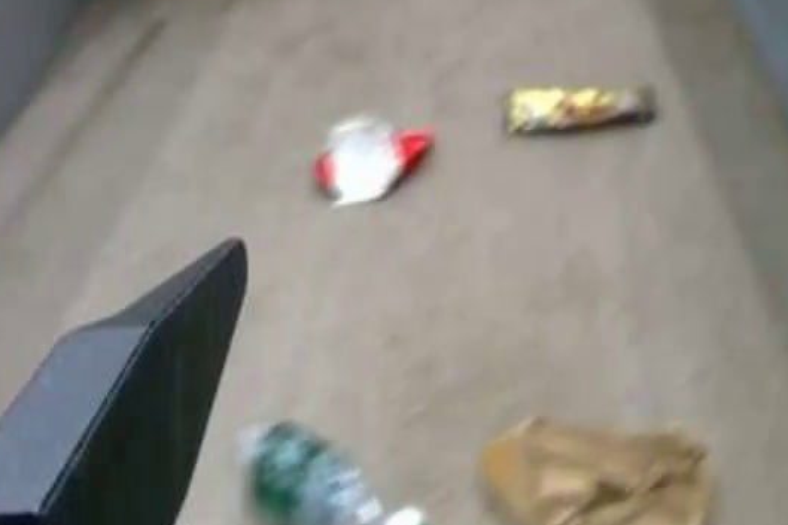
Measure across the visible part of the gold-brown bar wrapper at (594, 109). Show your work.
Physical size ~ 20.6 cm
Edge pixels: (505, 111), (655, 109)
Size in the image = sqrt((655 - 505)**2 + (111 - 109)**2) = 150 px
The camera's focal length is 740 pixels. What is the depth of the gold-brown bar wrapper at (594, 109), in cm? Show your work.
Depth = focal length * physical size / size in the image = 740 * 20.6 / 150 = 101.6 cm
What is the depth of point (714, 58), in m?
1.09
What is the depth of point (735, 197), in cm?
85.7
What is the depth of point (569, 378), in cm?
69.7
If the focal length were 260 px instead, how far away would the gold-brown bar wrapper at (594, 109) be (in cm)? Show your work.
Depth = focal length * physical size / size in the image = 260 * 20.6 / 150 = 35.7 cm
